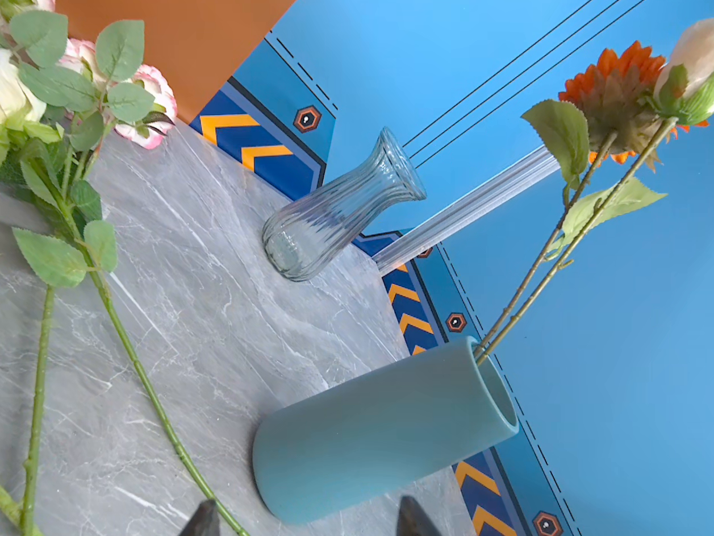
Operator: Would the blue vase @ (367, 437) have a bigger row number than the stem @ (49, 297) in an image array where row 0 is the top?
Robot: yes
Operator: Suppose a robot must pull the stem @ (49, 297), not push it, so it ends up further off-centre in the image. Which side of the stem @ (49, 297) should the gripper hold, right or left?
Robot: left
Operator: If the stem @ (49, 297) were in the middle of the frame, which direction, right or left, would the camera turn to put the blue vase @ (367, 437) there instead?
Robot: right
